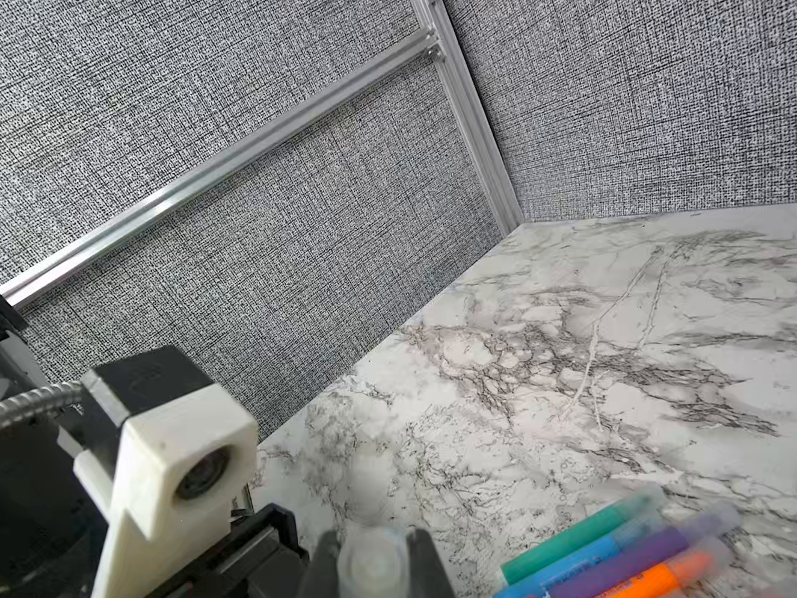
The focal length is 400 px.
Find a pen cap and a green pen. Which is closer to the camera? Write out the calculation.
Pen cap: pixel (717, 518), depth ≈ 25.8 cm
Green pen: pixel (645, 499), depth ≈ 29.1 cm
Compare the depths: 25.8 < 29.1
Closer: pen cap
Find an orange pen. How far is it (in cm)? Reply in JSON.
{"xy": [709, 554], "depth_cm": 24.9}
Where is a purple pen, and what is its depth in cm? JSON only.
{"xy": [649, 551], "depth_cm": 26.4}
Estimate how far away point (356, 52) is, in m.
0.735
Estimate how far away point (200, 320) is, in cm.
68.7
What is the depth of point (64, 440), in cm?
17.6
